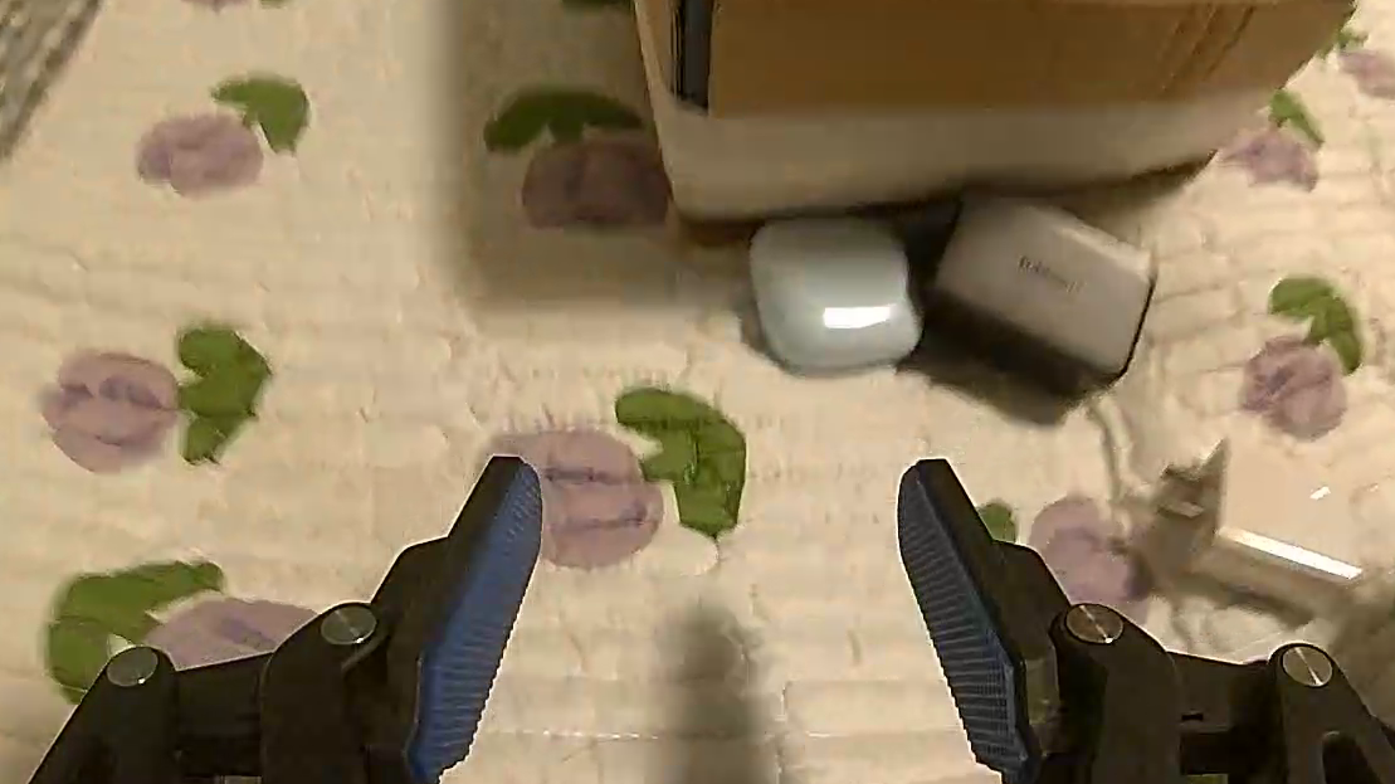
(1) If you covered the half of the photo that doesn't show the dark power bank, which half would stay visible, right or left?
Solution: right
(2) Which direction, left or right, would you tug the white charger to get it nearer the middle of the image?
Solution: left
